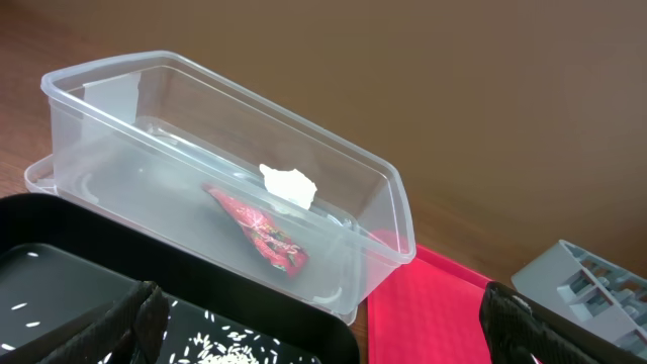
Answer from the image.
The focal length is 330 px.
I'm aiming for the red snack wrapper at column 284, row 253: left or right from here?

left

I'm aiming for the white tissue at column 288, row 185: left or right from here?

left

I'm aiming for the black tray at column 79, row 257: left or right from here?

left

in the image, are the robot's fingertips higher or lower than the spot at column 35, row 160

lower

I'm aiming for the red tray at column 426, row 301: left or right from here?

right

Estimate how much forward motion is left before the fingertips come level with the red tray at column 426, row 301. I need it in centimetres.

22.1 cm

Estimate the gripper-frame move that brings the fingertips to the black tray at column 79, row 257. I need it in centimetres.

18.4 cm to the left, 8.6 cm down, 12.3 cm forward

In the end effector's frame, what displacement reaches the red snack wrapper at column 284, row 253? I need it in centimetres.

3.4 cm to the left, 10.6 cm down, 15.6 cm forward

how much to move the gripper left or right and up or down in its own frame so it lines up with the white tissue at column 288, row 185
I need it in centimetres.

4.1 cm to the left, 9.7 cm down

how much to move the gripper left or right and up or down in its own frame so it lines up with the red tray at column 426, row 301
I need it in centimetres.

12.2 cm to the right, 23.1 cm down

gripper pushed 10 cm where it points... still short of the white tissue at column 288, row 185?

yes

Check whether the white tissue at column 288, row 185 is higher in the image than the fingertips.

yes

